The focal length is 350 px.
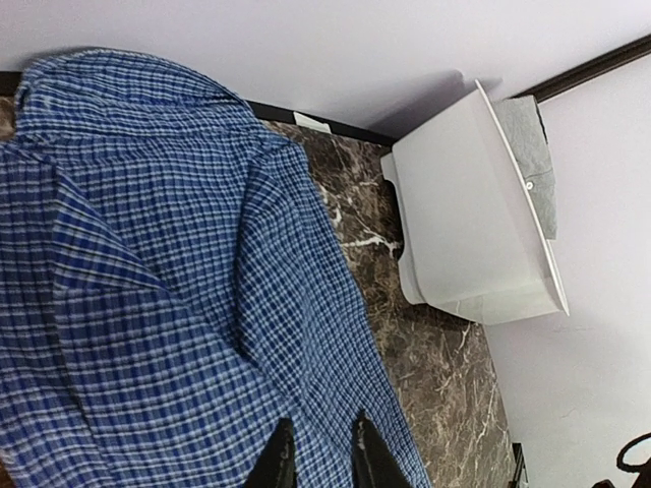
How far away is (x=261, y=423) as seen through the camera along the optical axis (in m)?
0.16

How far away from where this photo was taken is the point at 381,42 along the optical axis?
0.29 metres

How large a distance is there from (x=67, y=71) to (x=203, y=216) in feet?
0.41

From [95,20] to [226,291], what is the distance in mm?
187

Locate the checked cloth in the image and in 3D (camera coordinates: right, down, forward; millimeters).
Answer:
(203,305), at (-62, 33, 185)

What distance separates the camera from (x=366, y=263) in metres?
0.35

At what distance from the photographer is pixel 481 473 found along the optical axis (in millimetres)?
426

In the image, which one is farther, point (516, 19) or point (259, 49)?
point (516, 19)

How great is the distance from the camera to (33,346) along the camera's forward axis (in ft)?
0.35

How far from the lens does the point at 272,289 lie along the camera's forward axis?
216mm

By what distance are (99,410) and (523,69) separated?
2.099 feet

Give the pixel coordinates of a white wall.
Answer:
[580, 244]

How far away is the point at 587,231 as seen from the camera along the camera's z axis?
0.54 metres

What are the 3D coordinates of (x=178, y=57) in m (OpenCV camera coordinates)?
(-0.102, -0.139, 0.219)

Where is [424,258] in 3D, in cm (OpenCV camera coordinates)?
(11.9, 1.5, 37.3)

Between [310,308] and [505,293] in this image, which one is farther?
[505,293]

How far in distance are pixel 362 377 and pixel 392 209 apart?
0.24 m

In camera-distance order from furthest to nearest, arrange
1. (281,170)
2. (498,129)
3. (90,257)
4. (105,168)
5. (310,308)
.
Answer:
(498,129) > (281,170) > (310,308) > (105,168) > (90,257)

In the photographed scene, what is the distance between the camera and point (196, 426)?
5.52 inches
